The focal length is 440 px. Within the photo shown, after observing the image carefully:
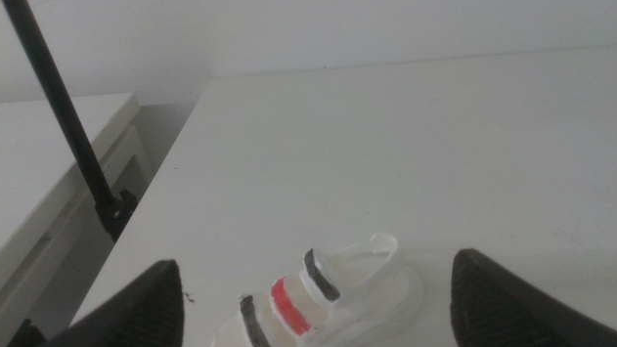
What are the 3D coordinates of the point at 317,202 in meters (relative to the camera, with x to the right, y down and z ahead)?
(0.008, 0.026, 0.387)

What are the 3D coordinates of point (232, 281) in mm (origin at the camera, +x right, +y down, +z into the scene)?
(-55, 78, 322)

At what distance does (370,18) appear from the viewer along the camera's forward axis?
1.962 feet

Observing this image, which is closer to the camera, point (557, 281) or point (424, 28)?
point (557, 281)

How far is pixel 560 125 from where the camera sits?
0.43 metres

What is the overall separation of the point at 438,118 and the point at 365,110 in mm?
86

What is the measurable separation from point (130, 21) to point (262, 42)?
0.19m

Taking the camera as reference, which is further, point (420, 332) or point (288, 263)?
point (288, 263)

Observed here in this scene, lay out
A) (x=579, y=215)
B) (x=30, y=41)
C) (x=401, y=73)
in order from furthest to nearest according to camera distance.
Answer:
(x=401, y=73), (x=30, y=41), (x=579, y=215)

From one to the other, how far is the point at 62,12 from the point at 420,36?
0.50 m

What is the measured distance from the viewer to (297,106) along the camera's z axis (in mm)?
559

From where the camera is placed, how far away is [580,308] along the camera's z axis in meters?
0.26

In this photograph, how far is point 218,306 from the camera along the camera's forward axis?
0.30 meters

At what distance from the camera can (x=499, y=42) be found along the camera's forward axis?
60.0 cm

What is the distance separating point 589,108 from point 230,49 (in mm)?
455

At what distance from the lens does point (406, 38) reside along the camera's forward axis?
609mm

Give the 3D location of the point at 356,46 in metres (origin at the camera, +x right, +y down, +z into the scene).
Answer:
(0.067, -0.178, 0.621)

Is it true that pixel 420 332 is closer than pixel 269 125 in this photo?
Yes

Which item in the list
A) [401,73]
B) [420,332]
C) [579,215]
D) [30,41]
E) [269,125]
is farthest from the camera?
[401,73]

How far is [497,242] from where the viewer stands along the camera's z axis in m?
0.32

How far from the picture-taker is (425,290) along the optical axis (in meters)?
0.29

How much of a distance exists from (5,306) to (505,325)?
0.40 metres

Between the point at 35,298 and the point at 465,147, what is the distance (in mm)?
419
